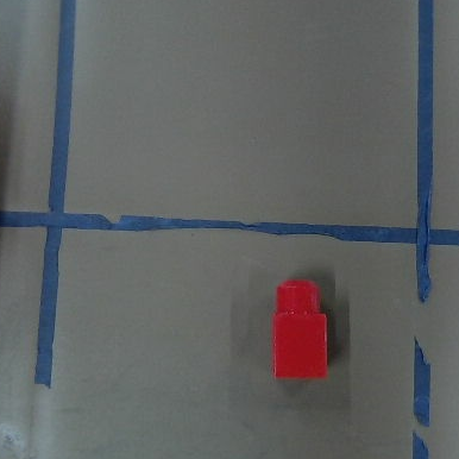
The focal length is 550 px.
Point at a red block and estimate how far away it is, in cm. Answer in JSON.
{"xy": [300, 326], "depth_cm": 31.8}
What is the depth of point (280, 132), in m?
0.358
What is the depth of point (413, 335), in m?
0.351
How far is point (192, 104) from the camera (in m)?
0.358
